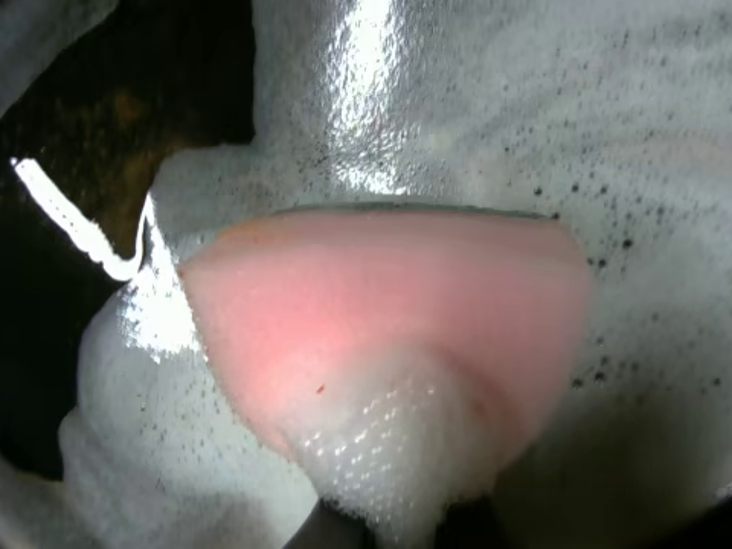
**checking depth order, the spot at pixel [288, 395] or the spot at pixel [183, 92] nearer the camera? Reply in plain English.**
Of the spot at pixel [288, 395] and the spot at pixel [183, 92], the camera is closer to the spot at pixel [288, 395].

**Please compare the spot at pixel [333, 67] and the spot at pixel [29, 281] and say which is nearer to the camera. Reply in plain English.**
Of the spot at pixel [333, 67] and the spot at pixel [29, 281], the shallower in depth is the spot at pixel [333, 67].

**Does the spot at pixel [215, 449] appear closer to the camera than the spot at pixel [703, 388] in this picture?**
no

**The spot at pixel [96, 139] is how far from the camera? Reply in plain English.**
The range from the camera to the spot at pixel [96, 139] is 11.2 centimetres.

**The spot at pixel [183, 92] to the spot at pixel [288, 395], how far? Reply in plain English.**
Measured in 3D, the distance from the spot at pixel [183, 92] to the spot at pixel [288, 395] is 6.8 centimetres.

